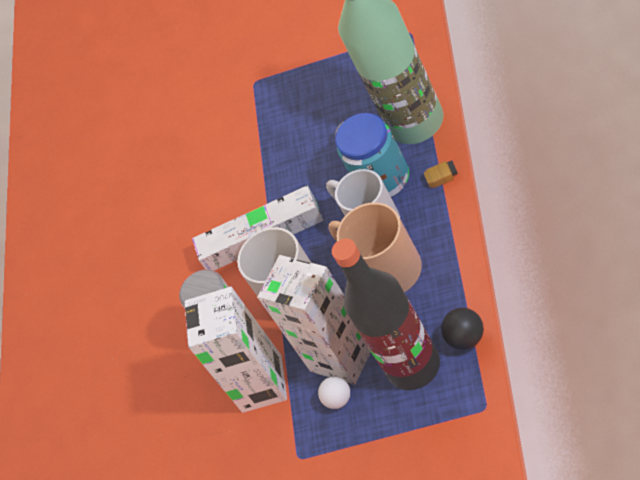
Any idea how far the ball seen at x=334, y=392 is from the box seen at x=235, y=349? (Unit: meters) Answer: 0.15
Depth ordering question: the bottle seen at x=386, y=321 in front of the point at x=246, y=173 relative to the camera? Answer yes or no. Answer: yes
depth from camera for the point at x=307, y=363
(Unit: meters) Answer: 2.18
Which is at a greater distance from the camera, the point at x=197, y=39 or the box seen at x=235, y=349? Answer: point at x=197, y=39
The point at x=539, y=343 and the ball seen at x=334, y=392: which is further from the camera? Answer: point at x=539, y=343
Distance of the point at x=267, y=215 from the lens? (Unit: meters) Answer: 2.32
